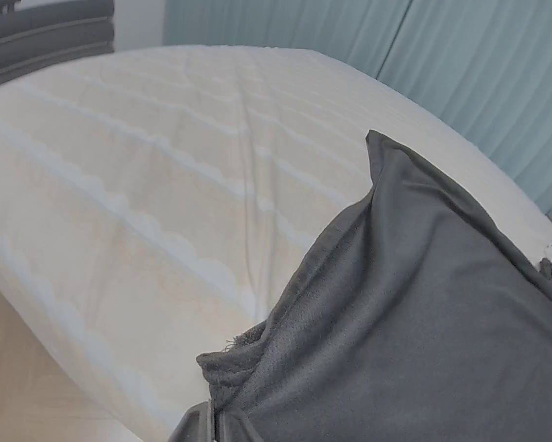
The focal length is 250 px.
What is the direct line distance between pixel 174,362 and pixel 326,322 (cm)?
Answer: 8.3
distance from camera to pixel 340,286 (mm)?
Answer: 153
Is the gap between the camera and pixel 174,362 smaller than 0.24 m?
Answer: yes
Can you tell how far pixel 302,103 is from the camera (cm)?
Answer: 41.3
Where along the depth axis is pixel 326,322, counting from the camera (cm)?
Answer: 13.3
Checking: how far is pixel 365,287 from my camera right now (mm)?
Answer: 159
